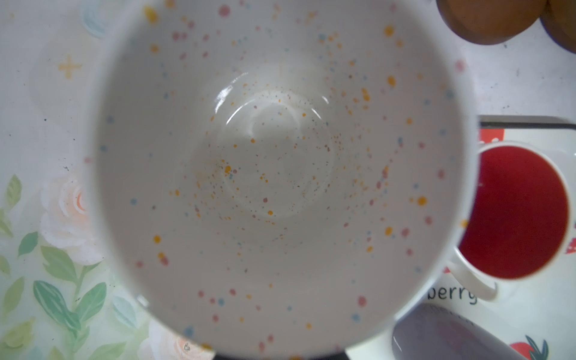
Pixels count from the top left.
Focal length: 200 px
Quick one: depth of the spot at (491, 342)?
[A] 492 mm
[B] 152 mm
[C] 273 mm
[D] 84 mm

B

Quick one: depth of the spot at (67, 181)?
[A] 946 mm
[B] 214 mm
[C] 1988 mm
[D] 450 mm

B

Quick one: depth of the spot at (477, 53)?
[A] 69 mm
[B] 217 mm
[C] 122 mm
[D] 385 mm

B

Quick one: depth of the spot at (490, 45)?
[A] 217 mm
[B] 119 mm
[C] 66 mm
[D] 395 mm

A

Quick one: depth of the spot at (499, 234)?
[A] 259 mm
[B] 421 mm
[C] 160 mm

C

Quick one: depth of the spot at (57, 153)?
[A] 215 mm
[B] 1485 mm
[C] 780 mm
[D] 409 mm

A

